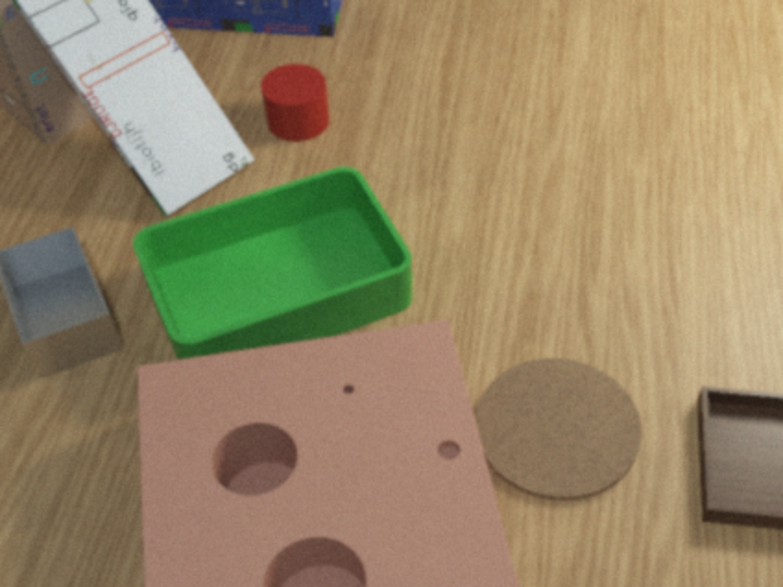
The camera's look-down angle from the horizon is 49°.
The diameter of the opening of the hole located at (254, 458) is 1.6 inches.
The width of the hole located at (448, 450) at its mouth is 0.4 inches.
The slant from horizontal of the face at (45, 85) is 90°.
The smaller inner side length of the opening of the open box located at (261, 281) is 3.3 inches.
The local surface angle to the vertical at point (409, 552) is 90°.
